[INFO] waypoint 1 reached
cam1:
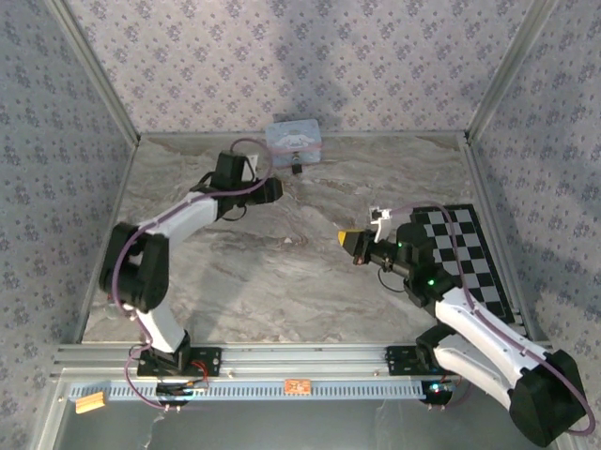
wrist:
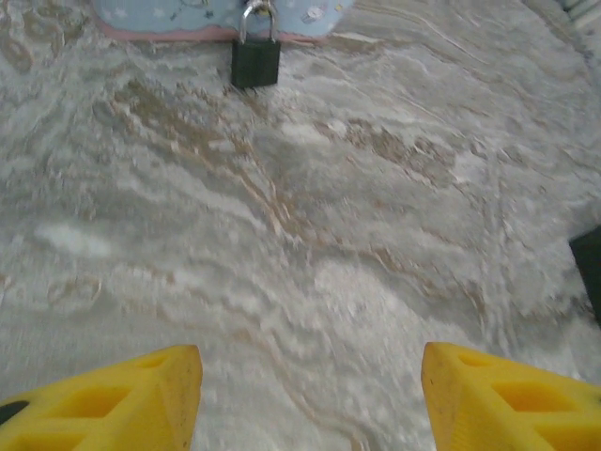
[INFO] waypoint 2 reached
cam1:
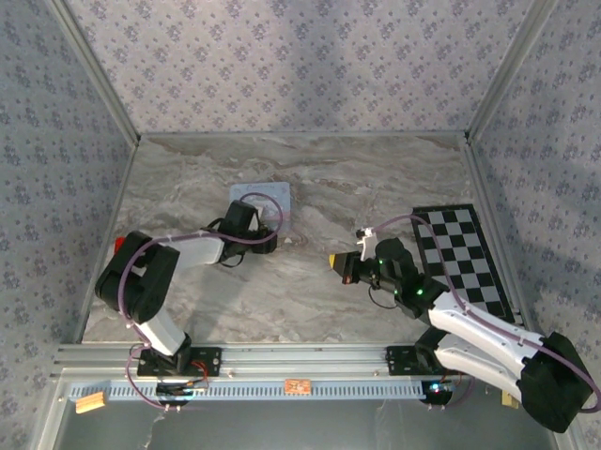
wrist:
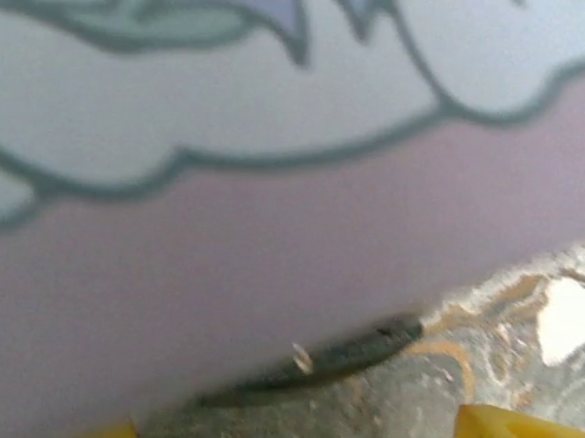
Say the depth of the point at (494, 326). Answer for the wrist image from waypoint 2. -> 0.114 m
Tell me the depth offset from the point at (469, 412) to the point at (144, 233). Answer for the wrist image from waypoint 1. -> 0.129 m
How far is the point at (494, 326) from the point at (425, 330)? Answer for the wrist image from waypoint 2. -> 0.016 m
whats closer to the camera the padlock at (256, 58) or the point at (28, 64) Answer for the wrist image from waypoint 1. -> the point at (28, 64)
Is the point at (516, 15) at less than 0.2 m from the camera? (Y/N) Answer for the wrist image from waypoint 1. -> N
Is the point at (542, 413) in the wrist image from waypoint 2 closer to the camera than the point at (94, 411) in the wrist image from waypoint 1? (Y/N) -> N
